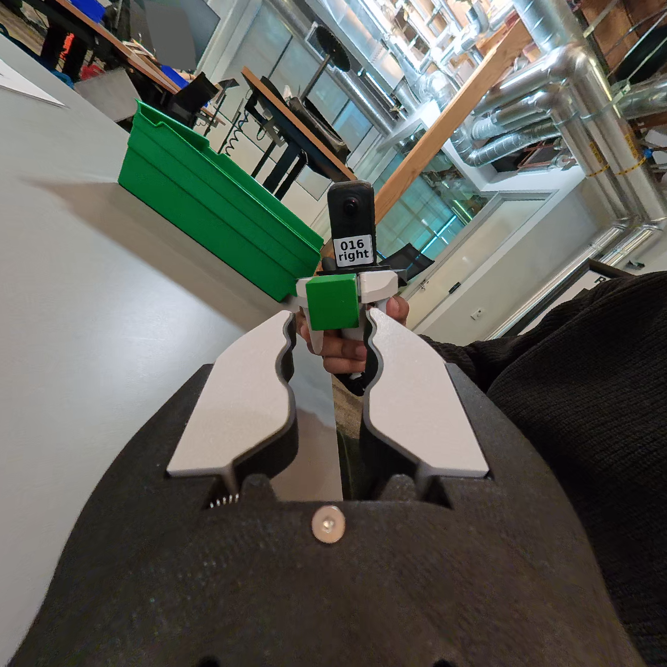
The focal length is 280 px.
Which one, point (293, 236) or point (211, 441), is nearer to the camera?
point (211, 441)

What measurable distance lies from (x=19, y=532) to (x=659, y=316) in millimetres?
458

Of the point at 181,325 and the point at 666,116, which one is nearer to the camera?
the point at 181,325

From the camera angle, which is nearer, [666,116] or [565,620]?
[565,620]

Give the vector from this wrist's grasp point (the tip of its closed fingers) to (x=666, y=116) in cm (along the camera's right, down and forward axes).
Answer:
(248.3, -160.9, 194.4)

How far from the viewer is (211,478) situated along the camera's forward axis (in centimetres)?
6.1

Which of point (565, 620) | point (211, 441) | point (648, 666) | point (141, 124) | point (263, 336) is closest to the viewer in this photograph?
point (565, 620)

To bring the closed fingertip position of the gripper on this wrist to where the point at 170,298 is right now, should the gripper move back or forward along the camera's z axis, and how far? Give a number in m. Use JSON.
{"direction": "forward", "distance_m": 0.123}

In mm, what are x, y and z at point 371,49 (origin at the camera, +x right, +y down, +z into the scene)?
(549, -4106, 4041)

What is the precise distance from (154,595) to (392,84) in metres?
5.776

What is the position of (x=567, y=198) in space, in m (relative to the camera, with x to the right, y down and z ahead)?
(2.202, -1.273, 2.634)

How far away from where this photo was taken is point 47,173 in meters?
0.282

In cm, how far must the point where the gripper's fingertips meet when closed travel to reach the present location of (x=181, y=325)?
17.0

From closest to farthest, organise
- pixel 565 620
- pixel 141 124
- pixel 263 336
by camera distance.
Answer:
pixel 565 620, pixel 263 336, pixel 141 124

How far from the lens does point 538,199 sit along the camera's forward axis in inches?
120.77

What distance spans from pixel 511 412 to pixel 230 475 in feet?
1.053

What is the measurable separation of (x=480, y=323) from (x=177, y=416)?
3501mm

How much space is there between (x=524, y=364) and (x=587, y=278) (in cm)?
59.0

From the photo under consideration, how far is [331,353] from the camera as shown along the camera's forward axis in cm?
25.4

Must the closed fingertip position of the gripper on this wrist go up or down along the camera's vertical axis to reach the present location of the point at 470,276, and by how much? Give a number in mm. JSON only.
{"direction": "up", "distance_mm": 610}

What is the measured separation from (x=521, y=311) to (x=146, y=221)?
10.930 feet

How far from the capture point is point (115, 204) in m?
0.327

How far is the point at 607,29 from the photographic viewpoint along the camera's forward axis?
2179mm

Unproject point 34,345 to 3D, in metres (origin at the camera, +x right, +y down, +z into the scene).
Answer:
(-0.165, 0.007, 0.155)

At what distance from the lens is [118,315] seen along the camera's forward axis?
0.686ft

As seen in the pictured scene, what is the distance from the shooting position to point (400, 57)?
11.907 feet

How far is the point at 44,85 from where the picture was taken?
1.501 ft
